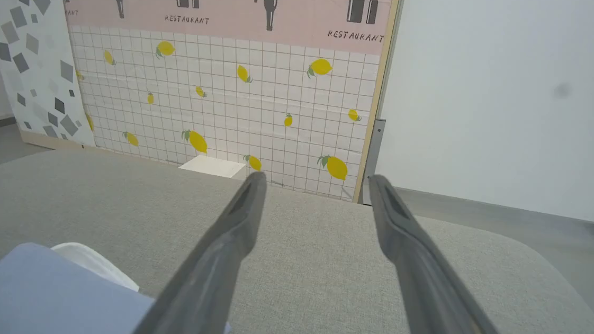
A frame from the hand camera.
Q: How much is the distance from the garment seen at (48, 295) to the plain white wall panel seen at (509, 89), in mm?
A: 1240 mm
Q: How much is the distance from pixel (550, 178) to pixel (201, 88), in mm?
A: 1394 mm
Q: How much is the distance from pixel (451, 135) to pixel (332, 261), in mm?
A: 886 mm
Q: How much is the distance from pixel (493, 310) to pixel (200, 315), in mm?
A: 372 mm
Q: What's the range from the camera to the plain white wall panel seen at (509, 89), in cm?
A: 87.7 cm
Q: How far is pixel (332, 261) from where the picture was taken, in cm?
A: 34.7 cm
